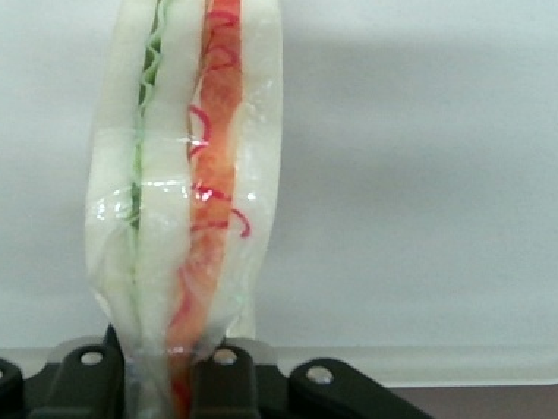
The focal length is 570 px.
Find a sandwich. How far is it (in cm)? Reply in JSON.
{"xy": [186, 169], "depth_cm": 12.6}
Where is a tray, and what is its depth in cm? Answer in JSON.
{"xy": [478, 65], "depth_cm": 26.5}
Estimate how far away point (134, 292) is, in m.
0.12
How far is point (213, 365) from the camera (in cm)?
11.5
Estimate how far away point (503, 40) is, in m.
0.26
